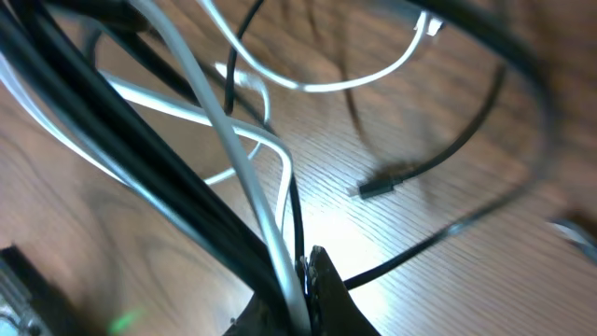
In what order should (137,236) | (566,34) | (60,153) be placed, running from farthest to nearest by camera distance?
(60,153) > (137,236) > (566,34)

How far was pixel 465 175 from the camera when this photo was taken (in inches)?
6.84

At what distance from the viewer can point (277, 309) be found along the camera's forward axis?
60 millimetres

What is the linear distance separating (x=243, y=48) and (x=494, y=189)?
0.629ft

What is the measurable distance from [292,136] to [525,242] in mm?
154

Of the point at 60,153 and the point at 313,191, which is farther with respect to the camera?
the point at 60,153

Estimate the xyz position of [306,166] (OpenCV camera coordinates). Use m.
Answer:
(0.008, 0.000, 0.218)

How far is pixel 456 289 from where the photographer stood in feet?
0.60

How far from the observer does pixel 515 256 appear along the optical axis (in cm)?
16.8

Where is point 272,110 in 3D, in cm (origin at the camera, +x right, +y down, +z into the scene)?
(-1.7, -4.1, 22.4)

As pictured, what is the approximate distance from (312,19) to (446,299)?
20.0 centimetres

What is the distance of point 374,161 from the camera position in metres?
0.20

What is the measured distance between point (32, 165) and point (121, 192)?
180 millimetres

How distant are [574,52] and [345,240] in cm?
16.1

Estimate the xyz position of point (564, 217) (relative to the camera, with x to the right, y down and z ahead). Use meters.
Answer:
(0.140, 0.026, 0.156)

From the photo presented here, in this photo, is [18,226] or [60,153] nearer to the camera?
[60,153]

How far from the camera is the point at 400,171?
18.9 centimetres

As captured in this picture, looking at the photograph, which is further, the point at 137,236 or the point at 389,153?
the point at 137,236

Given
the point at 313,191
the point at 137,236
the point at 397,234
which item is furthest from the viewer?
the point at 137,236

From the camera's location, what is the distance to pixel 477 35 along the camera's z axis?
0.536 feet

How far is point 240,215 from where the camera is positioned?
0.25 meters

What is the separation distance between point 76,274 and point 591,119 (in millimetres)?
502

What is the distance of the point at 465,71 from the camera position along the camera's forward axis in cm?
16.8
